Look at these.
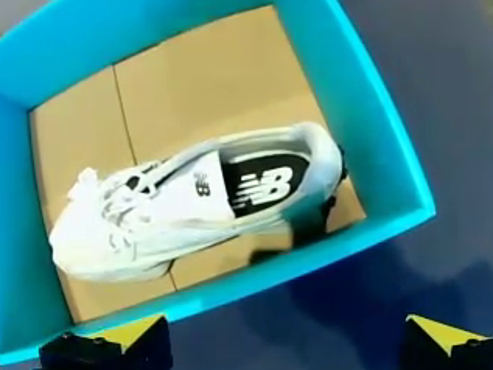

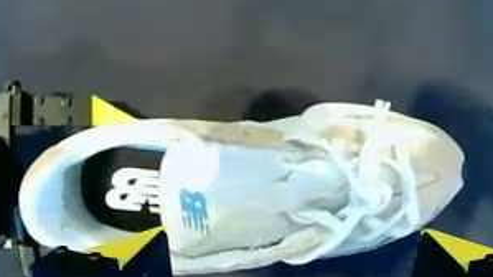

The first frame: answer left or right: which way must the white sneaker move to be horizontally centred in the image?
right
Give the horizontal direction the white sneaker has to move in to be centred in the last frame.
left
